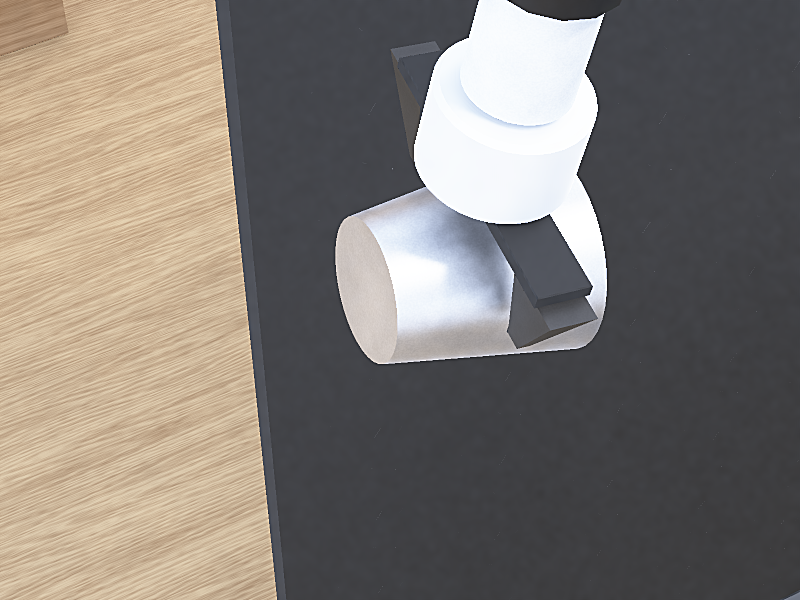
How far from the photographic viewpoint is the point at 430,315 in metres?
0.73

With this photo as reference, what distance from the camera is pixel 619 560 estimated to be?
1672 millimetres

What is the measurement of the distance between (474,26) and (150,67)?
1.85 meters

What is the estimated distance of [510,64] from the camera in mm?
651

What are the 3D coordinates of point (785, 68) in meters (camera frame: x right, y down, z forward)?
(0.257, -0.154, 1.260)

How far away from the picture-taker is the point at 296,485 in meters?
1.33

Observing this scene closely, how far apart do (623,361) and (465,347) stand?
69.8 centimetres

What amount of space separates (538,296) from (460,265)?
5.5cm

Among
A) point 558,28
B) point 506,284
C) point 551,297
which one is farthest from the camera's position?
point 506,284

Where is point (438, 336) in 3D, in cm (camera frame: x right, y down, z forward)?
(1.5, 1.4, 73.6)

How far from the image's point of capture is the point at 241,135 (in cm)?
105.2

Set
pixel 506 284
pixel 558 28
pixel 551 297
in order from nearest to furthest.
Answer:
pixel 558 28, pixel 551 297, pixel 506 284

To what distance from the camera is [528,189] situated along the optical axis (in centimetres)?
68.5

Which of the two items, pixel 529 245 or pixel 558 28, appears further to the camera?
pixel 529 245

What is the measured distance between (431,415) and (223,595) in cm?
68.3

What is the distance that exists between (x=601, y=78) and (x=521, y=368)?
10.72 inches

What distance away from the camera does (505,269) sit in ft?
2.40

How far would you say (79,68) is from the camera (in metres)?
2.47

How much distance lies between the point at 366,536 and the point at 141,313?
0.84 m

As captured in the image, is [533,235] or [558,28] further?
[533,235]

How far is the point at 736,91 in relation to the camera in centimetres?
125.2

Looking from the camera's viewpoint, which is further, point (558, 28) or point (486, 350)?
point (486, 350)

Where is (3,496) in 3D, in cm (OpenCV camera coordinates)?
(-42.8, 21.2, 204.3)
